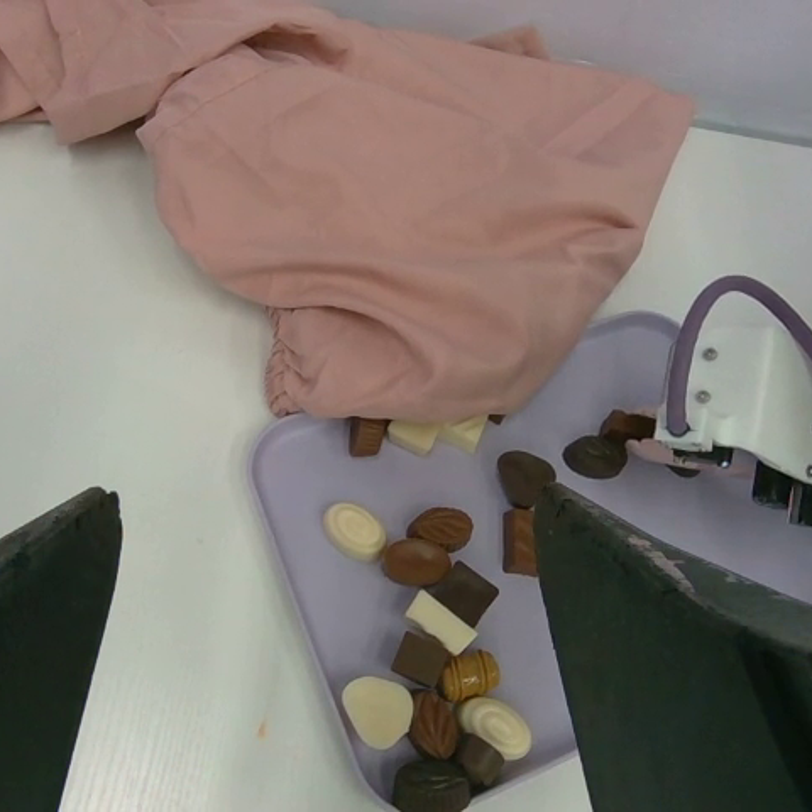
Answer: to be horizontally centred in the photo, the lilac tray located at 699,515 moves left.
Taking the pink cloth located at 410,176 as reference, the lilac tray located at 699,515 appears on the right side in the photo.
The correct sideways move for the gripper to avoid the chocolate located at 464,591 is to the left.
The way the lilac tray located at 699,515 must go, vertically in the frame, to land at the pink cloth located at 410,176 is up.
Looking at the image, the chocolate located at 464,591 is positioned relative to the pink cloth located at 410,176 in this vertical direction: down.
